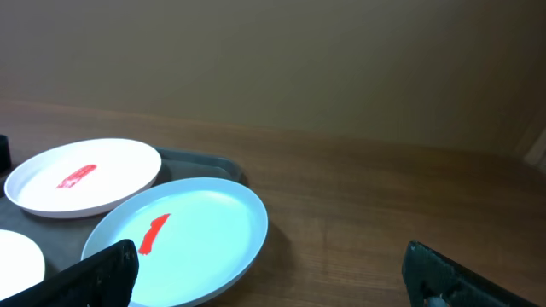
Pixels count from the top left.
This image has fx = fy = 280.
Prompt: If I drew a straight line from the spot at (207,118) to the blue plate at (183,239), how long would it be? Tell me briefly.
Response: Straight line: 35.2 centimetres.

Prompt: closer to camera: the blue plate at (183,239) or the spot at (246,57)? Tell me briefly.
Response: It looks like the blue plate at (183,239) is nearer.

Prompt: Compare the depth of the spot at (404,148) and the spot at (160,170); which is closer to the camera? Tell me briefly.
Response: The closer one is the spot at (160,170).

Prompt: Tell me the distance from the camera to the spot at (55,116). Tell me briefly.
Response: I'd say 56.1 centimetres.

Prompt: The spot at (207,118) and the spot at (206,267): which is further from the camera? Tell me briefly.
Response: The spot at (207,118) lies farther out.

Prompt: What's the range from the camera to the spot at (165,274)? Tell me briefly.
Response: I'd say 26.6 centimetres.

